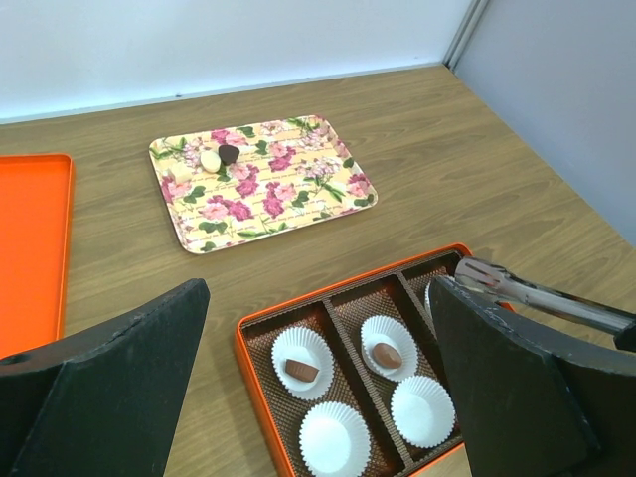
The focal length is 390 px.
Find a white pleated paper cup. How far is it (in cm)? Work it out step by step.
Position in the image: (334, 432)
Opposite edges: (299, 439), (369, 439)
Span in pixels = 369 − 299 = 70 px
True span ≈ 7.0 cm
Depth = focal length × true span / span in pixels = 390 × 7.0 / 70 = 39.0 cm
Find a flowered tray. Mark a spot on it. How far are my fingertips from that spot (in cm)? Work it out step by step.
Where the fingertips would meet: pixel (316, 287), depth ≈ 14.9 cm
Flowered tray: pixel (294, 178), depth ≈ 59.6 cm
Ahead = object depth − fingertip depth = 59.6 − 14.9 = 44.7 cm
Right of the fingertips ≈ -3.9 cm
Down from the fingertips ≈ -11.5 cm
Total distance = √(ahead² + right² + down²) = √(44.7² + (-3.9)² + (-11.5)²) = 46.3 cm
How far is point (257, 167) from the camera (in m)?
0.594
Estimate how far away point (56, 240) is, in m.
0.457
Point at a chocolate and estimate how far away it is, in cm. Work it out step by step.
Position in the image: (305, 373)
Opposite edges: (285, 366), (315, 376)
Span in pixels = √((315 − 285)² + (376 − 366)²) = 32 px
True span ≈ 3.4 cm
Depth = focal length × true span / span in pixels = 390 × 3.4 / 32 = 41.4 cm
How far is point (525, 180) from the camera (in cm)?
72.5
